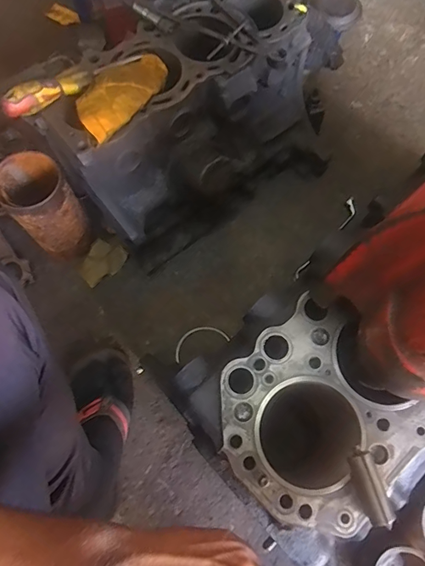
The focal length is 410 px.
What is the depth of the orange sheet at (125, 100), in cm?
54.1
